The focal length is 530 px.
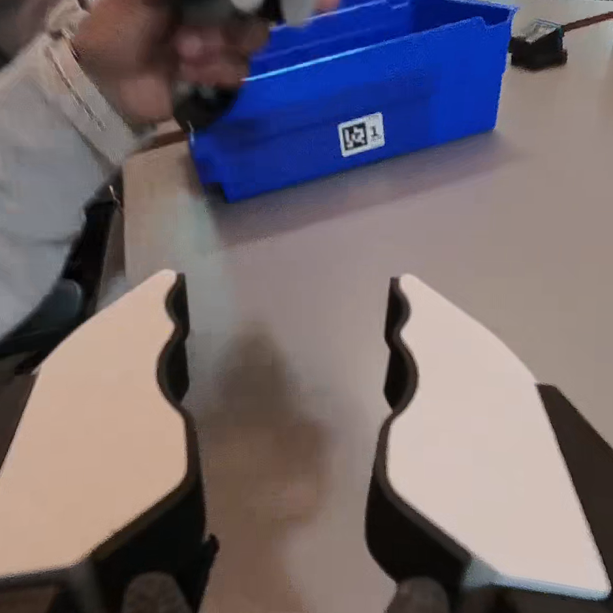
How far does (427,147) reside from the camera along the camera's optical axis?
49.8 cm

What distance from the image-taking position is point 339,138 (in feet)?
1.52

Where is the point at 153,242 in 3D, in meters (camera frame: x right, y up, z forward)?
(-0.132, 0.055, 0.448)

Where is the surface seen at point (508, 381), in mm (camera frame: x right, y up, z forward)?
(36, -13, 95)

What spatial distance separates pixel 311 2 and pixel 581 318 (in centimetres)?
21.1

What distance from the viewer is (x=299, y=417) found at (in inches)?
10.31

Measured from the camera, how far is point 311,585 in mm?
195

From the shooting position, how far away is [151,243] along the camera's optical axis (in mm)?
449

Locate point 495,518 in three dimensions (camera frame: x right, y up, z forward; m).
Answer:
(0.025, -0.028, 0.071)

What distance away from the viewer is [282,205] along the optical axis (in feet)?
1.51

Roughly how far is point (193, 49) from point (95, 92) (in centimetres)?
5.9

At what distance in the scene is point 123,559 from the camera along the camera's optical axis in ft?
0.21

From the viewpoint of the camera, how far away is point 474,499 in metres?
0.07

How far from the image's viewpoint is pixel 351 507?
0.22 meters
